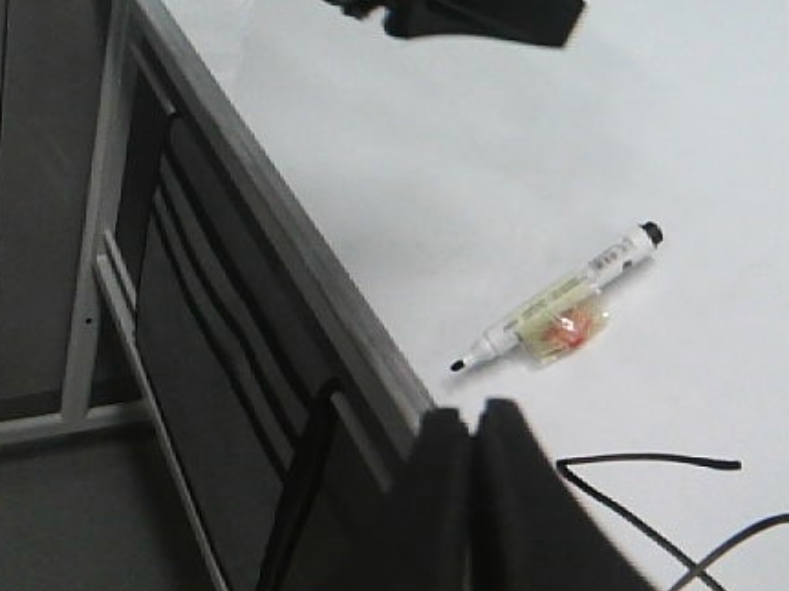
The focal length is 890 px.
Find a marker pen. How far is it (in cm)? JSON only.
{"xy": [639, 246], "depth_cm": 47.1}
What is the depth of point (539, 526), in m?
0.08
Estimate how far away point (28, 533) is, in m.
1.30
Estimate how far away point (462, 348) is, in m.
0.50
